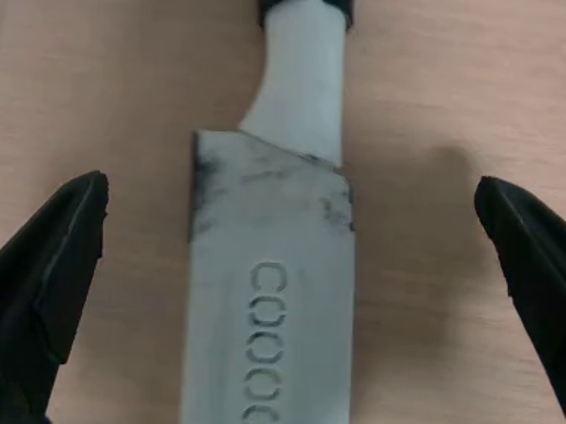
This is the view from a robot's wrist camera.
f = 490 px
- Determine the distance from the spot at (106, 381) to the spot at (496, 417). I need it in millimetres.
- Roughly 116 millimetres.
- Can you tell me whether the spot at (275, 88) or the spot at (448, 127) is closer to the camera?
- The nearer one is the spot at (275, 88).
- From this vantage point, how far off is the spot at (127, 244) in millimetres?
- Estimated at 146 millimetres.
